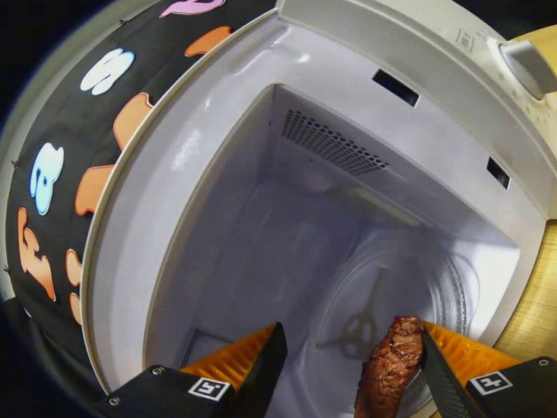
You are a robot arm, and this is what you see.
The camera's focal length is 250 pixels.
distance camera to point (199,78)	0.07 metres.
the meat @ (386,381) vs point (339,341) nearer	The meat @ (386,381).
nearer to lens (point (466,278) / point (335,63))	Point (335,63).
point (478,87) depth from viewpoint	0.07 metres.
point (338,298) depth	0.26 metres.
point (553,189) camera distance	0.08 metres.
